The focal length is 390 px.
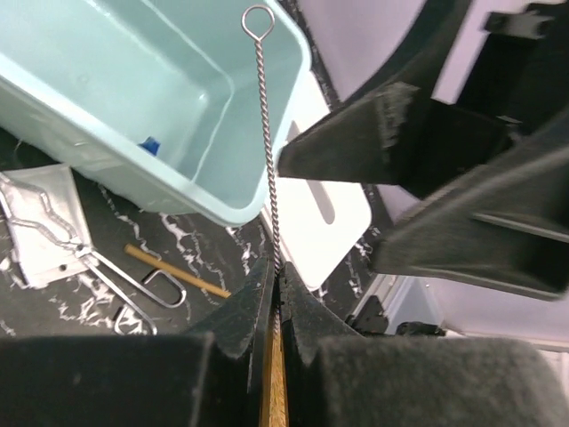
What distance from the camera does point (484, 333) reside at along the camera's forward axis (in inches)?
32.14

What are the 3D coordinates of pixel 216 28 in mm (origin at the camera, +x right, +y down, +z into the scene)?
(-68, -186, 384)

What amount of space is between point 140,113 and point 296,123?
0.232 m

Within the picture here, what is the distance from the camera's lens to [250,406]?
6.1 cm

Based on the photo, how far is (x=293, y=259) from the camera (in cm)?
52.5

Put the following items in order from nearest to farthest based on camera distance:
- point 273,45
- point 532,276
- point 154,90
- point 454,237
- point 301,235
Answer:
point 454,237 → point 532,276 → point 273,45 → point 154,90 → point 301,235

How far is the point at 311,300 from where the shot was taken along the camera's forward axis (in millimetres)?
99

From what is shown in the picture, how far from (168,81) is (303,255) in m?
0.281

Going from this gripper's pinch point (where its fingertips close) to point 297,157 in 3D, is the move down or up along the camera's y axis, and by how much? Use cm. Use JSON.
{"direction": "up", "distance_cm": 4.4}

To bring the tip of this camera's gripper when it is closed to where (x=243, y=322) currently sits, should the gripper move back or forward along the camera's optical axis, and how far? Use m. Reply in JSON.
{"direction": "back", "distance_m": 0.067}

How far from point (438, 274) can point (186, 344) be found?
11.1cm

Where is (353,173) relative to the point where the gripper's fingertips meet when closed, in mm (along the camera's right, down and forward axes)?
(37, -39, 41)

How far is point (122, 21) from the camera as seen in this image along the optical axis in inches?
15.41

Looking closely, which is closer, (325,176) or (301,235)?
(325,176)

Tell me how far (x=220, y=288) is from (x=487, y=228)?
0.357m

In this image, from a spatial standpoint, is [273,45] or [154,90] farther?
[154,90]

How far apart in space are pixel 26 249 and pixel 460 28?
13.56 inches

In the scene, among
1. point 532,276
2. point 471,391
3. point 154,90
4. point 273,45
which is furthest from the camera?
point 154,90

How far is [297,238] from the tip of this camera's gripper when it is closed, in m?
0.384

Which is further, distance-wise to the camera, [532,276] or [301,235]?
[301,235]

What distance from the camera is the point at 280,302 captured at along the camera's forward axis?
0.328 feet

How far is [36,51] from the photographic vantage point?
33.5cm

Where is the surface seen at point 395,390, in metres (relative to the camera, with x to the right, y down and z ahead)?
(0.009, 0.014, 0.031)

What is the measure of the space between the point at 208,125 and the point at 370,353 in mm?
423

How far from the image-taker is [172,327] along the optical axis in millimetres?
400

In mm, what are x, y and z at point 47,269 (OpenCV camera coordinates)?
(-201, 47, 321)

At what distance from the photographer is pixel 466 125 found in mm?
179
